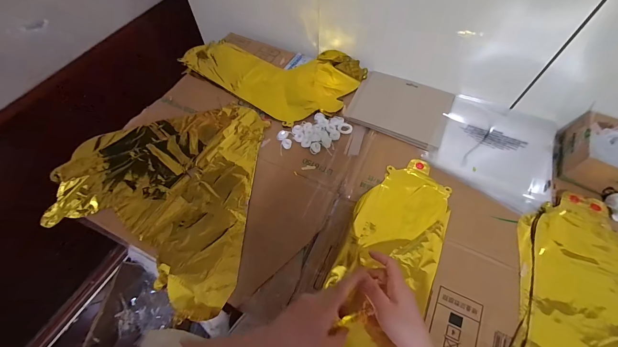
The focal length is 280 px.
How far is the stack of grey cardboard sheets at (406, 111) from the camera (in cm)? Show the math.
Edge pixels: (353, 95), (445, 126)
Physical size: about 21.2 cm
Size in the image = sqrt((445 - 353)^2 + (126 - 95)^2) = 97 px
Distance = focal length * physical size / size in the image = 280 * 21.2 / 97 = 61.2 cm
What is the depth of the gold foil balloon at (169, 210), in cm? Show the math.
Edge pixels: (40, 217), (247, 217)
Physical size: about 38.6 cm
Size in the image = 247 - 40 = 207 px
Distance = focal length * physical size / size in the image = 280 * 38.6 / 207 = 52.2 cm
